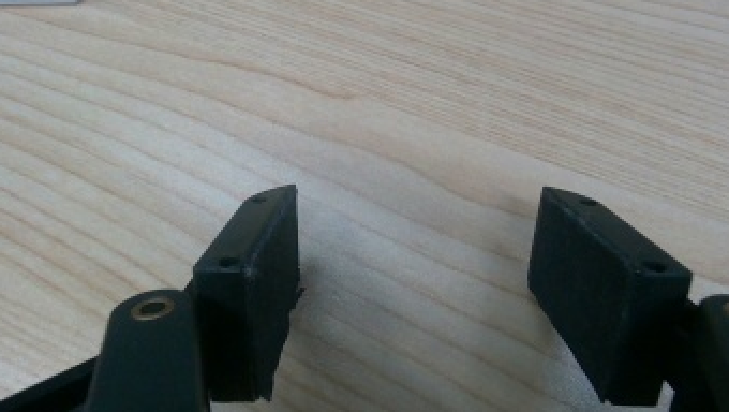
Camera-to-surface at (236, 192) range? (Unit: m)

Roughly 0.120 m

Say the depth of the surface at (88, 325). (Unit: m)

Roughly 0.103 m

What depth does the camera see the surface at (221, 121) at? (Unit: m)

Roughly 0.132 m

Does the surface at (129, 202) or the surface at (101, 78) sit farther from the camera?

The surface at (101, 78)

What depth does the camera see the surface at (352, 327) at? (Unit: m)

Roughly 0.103 m

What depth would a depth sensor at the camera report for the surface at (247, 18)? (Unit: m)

Roughly 0.153 m

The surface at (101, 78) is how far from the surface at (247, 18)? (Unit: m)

Roughly 0.049 m

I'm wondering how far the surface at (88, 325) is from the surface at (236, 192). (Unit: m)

Roughly 0.044 m

